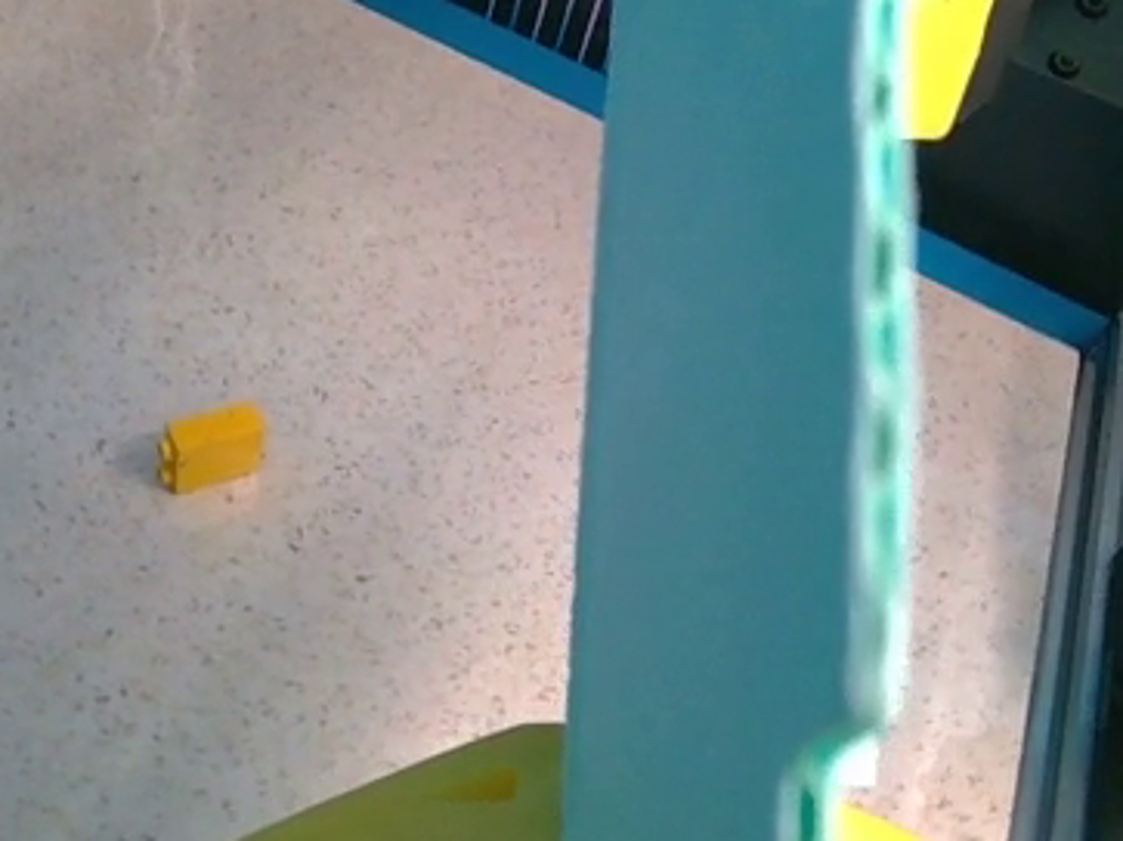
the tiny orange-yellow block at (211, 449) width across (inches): 1.8
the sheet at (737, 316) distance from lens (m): 0.055
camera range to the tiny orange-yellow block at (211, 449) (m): 0.504
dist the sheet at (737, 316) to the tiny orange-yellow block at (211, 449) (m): 0.477
